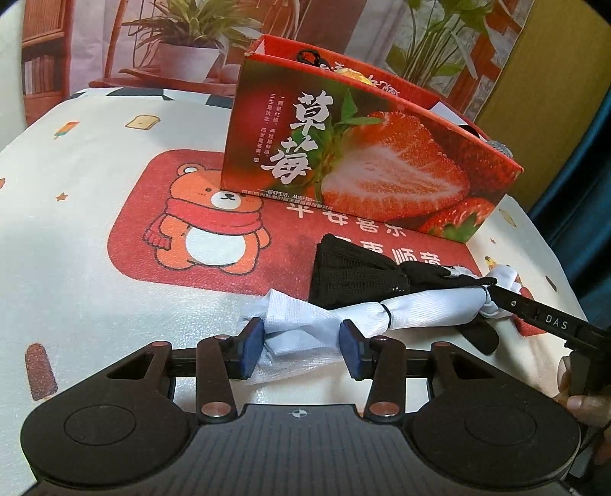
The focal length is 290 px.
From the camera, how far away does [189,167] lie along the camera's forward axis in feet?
0.877

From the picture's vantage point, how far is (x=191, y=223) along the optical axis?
0.220m

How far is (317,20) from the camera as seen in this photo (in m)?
0.436

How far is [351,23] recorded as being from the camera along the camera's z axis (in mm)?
441

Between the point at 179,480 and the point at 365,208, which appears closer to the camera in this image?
the point at 179,480

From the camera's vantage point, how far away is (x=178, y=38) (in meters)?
0.431

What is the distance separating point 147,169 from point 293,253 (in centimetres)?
17.2

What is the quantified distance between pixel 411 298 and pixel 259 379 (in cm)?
11.8

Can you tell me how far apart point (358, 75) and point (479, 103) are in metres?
0.521

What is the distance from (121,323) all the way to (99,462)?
13.6cm

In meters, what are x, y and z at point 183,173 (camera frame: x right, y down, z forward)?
(-0.116, -0.085, 0.259)

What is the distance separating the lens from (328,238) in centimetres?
21.5

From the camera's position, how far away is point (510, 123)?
1.781 feet

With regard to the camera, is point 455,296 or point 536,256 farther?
point 536,256

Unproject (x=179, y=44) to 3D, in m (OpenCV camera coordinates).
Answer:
(-0.260, -0.459, 0.443)

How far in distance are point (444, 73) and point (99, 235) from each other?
0.735 meters

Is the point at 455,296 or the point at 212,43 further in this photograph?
the point at 212,43

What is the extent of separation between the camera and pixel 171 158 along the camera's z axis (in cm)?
26.9

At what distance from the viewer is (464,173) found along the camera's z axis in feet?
0.802

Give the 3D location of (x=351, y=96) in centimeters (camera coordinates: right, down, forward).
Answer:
(3.9, -12.4, 19.1)

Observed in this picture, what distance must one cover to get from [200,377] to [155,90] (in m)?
0.527

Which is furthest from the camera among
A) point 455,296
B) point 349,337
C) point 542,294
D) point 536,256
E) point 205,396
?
point 536,256

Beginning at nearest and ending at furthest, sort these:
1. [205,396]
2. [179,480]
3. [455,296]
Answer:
[179,480] < [205,396] < [455,296]
